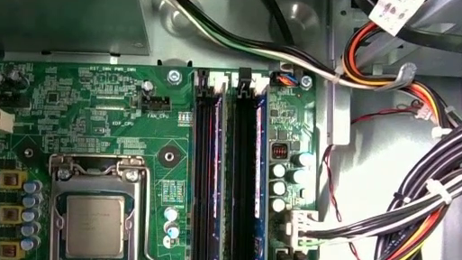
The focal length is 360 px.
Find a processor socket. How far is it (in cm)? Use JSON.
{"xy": [95, 218], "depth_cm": 18.5}
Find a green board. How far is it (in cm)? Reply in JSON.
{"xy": [84, 109], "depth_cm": 19.2}
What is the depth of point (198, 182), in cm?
19.1
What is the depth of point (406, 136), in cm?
21.4
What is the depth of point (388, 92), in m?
0.213
